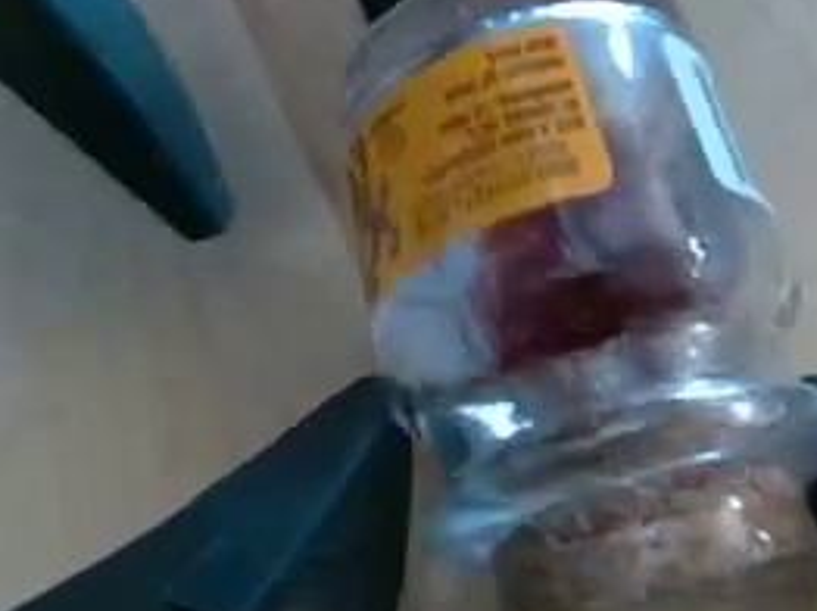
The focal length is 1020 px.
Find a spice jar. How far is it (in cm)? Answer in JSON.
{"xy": [562, 213], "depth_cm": 8.5}
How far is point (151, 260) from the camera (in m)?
0.129
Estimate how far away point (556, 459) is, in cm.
8.1
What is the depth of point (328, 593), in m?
0.074
